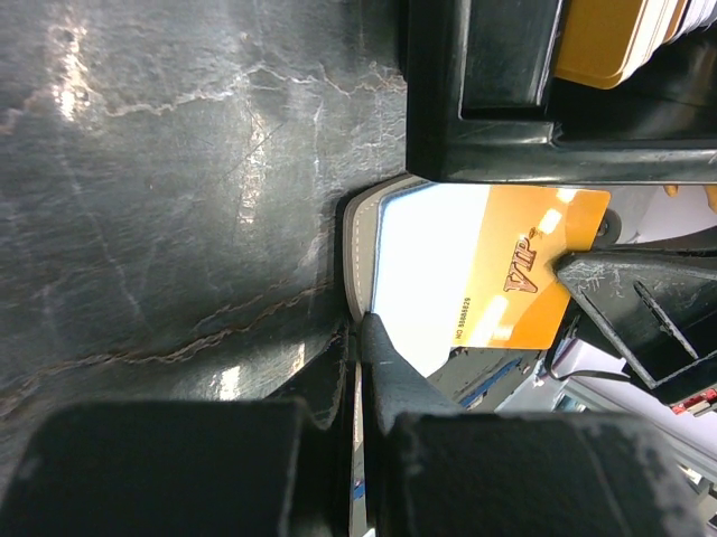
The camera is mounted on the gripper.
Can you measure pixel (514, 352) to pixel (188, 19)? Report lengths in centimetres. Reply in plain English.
The straight-line distance between pixel (514, 352) and pixel (188, 19) is 35.0 cm.
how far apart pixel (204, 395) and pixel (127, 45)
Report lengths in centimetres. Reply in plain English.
The distance from pixel (204, 395) to pixel (127, 45) is 8.4 cm.
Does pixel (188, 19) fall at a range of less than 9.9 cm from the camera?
Yes
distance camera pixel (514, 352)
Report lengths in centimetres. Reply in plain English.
Measured from the camera, pixel (514, 352) is 36.7 cm away.
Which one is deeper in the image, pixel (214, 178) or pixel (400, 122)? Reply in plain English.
Of pixel (400, 122) and pixel (214, 178), the more remote from the camera is pixel (400, 122).
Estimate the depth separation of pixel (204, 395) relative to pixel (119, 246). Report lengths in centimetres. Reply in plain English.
Pixel (204, 395) is farther from the camera than pixel (119, 246) by 3.5 cm.
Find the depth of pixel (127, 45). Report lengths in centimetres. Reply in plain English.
Pixel (127, 45) lies at roughly 6.8 cm from the camera.
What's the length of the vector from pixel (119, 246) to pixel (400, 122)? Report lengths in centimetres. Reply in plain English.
The vector from pixel (119, 246) to pixel (400, 122) has a length of 8.2 cm.
